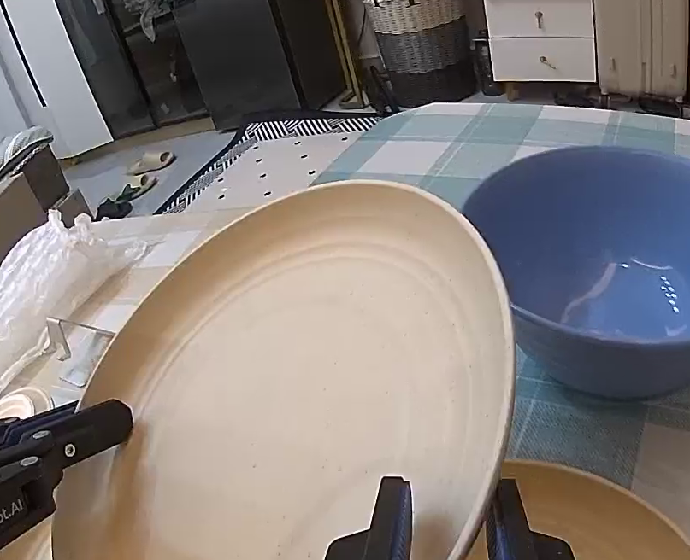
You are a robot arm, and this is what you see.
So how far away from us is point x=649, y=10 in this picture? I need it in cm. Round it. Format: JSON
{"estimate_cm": 133}
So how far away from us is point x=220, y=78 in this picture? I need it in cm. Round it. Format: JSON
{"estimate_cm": 228}
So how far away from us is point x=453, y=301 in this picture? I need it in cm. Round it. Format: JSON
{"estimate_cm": 17}
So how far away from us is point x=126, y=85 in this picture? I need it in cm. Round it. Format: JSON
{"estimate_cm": 267}
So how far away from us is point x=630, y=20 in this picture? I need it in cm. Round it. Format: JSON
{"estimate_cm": 139}
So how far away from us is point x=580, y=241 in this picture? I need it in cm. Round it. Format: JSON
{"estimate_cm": 31}
